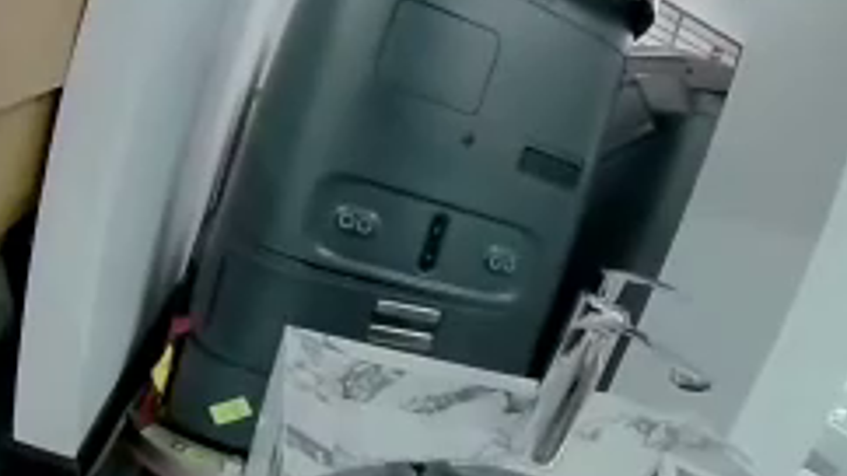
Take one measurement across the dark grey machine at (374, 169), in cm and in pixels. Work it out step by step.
Physical size ≈ 51.7 cm
Opposite edges: (250, 127), (572, 236)
Apparent size = √((572 - 250)² + (236 - 127)²) = 340 px
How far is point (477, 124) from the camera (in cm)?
73.2
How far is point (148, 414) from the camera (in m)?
0.770
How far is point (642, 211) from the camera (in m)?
1.037
